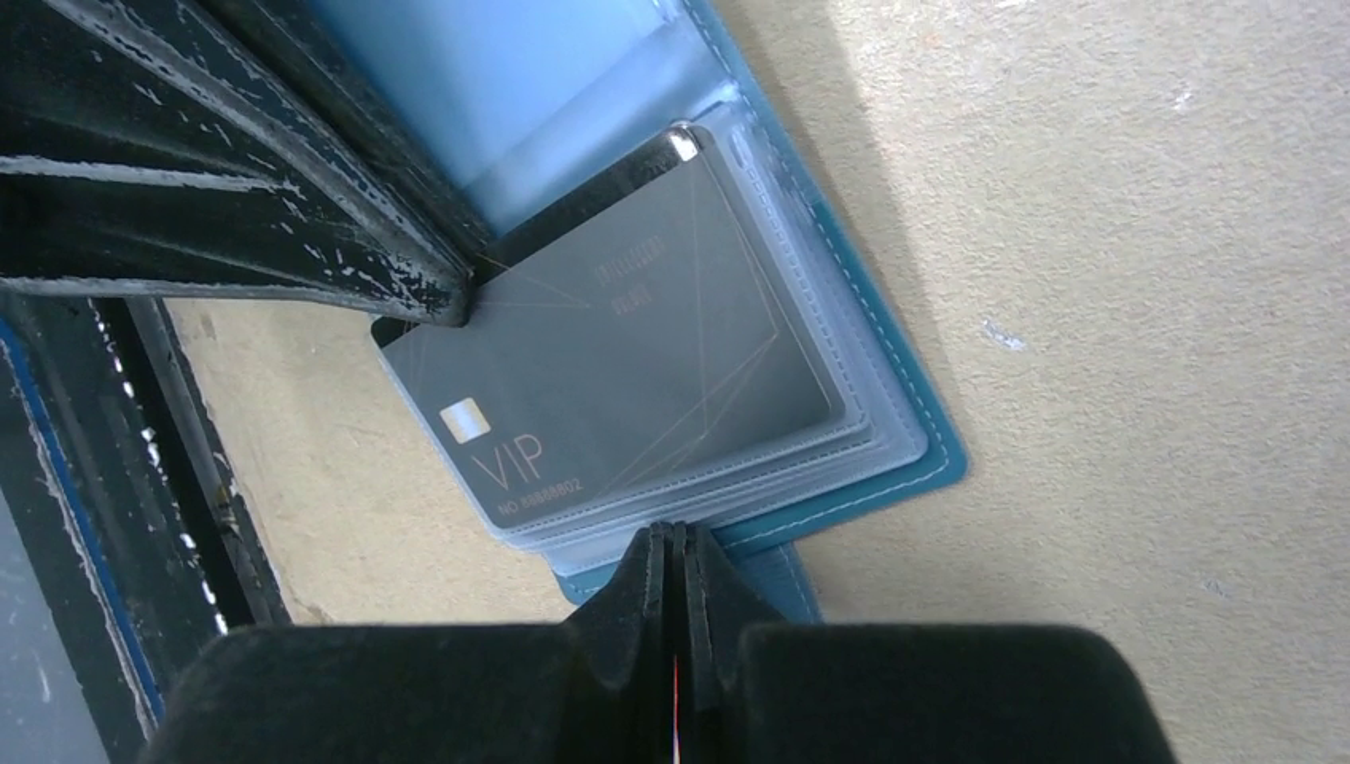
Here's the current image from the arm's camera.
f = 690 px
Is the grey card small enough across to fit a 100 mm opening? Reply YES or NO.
YES
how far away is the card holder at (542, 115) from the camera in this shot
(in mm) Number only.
136
